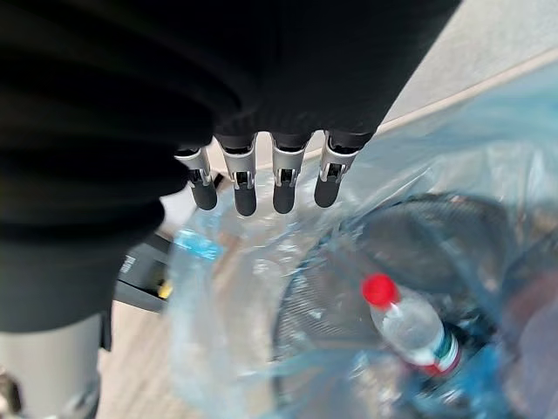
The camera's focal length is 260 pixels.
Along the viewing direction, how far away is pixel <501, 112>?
From where the picture was taken, pixel <501, 112> is about 0.186 meters away.

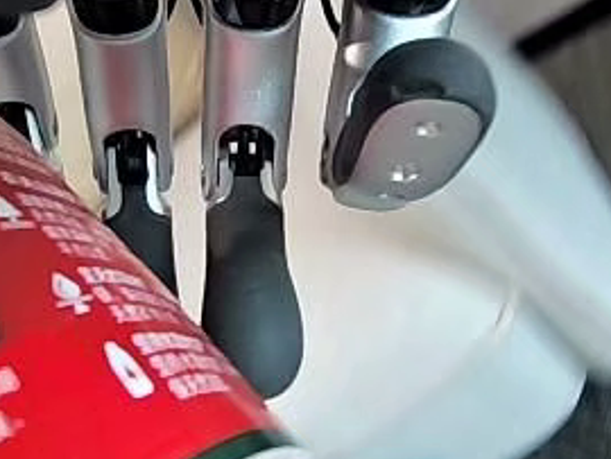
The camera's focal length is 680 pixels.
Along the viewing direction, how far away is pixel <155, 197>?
From where the picture was taken, pixel <155, 197> is about 0.130 meters away.

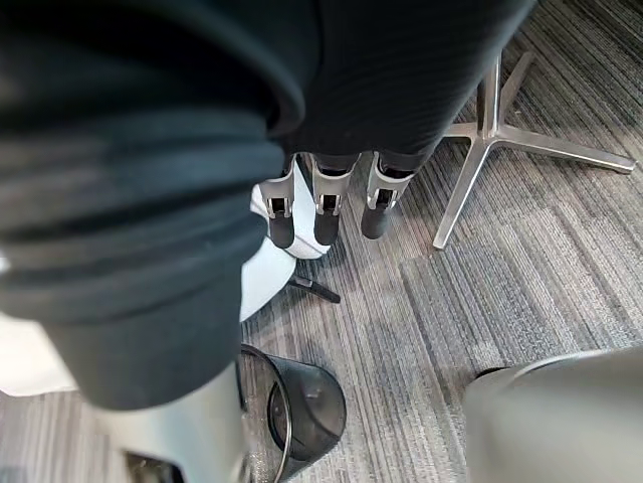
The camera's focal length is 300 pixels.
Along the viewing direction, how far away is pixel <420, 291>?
From where the picture was taken, pixel <420, 291> is about 0.606 meters away.

